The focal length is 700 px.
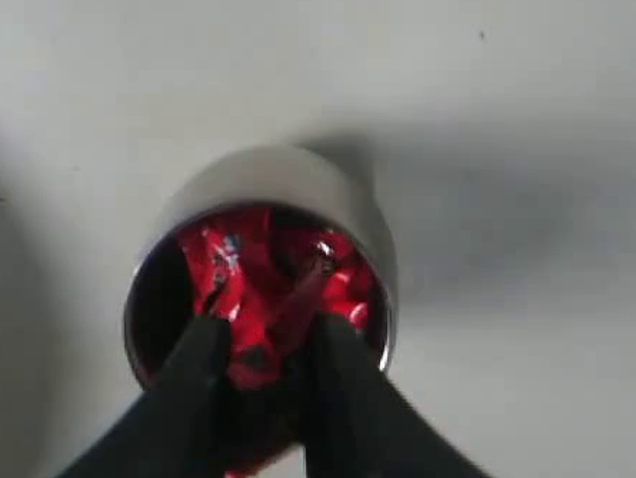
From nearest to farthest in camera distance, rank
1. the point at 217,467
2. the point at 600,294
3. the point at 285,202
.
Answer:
the point at 217,467, the point at 285,202, the point at 600,294

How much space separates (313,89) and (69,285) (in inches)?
4.46

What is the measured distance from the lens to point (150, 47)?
22.8cm

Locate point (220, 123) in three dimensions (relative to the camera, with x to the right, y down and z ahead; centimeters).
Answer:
(-3.3, -3.9, 23.5)

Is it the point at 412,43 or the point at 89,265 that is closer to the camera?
the point at 412,43

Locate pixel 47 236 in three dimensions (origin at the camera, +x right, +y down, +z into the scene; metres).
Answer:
(-0.097, -0.001, 0.248)

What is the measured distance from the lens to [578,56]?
0.744 feet

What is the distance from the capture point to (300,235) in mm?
185

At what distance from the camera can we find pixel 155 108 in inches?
9.20

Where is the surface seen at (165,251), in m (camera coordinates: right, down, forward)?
(-0.037, 0.003, 0.171)

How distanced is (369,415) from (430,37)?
166 mm

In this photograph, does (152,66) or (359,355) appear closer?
(359,355)

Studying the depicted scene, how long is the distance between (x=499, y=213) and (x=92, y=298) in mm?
147

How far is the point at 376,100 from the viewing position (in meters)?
0.232

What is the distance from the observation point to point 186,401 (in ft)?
0.288

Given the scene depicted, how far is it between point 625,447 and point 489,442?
0.154 feet

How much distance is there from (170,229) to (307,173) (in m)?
0.044

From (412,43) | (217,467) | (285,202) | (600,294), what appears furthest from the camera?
(600,294)

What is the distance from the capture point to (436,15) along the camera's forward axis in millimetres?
224

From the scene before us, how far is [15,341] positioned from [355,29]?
0.549 ft

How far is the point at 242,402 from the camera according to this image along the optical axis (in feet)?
0.373

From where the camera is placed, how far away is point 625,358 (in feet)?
0.843

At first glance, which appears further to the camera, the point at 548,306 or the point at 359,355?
the point at 548,306
